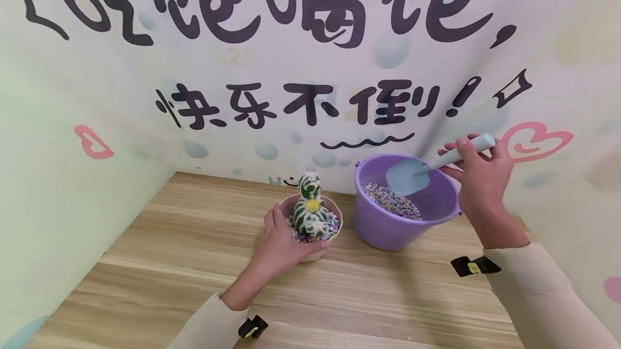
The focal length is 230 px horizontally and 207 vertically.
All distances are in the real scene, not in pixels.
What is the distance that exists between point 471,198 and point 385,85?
244 mm

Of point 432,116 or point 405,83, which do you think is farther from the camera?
point 432,116

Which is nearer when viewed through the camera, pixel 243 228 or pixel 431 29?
pixel 431 29

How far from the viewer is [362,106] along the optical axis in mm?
445

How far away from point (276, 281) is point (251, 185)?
31.2 centimetres

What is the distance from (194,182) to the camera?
0.679m

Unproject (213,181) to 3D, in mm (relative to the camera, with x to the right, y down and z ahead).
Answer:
(-290, 22, 687)

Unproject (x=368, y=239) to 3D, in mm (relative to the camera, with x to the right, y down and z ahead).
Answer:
(132, 168, 540)

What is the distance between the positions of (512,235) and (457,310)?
284 mm

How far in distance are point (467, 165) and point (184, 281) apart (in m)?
0.566

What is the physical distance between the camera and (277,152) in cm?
57.5

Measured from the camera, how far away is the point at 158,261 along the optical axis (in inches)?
19.71

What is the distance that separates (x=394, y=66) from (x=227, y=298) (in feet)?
1.521

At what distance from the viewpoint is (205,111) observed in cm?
47.6

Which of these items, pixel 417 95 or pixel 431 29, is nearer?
pixel 431 29

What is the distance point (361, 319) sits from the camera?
17.18 inches

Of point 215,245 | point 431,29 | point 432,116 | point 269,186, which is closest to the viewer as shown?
point 431,29

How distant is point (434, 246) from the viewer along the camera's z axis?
0.560m

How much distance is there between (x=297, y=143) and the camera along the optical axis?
54.2 centimetres

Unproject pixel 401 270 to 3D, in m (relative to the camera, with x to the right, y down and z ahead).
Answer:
(0.198, 0.233, 0.507)

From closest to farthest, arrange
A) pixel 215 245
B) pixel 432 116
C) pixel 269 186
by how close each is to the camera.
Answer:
1. pixel 432 116
2. pixel 215 245
3. pixel 269 186

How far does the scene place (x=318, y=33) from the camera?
0.354 metres

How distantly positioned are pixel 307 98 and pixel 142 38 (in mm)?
284
